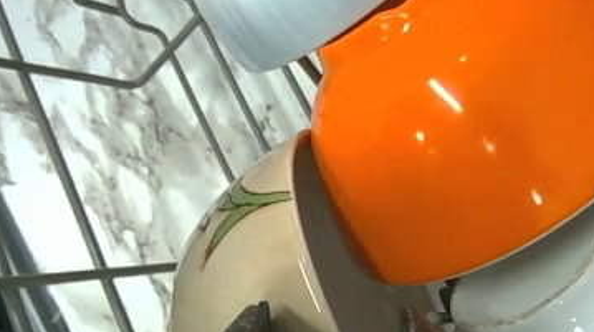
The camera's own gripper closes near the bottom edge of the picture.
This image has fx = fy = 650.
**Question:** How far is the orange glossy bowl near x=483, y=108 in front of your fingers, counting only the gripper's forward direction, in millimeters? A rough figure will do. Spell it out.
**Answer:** Thirty-five millimetres.

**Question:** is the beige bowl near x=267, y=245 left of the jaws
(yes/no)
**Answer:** Yes.

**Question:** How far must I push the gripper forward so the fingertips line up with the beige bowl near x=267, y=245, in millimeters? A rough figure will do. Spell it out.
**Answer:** Nineteen millimetres.

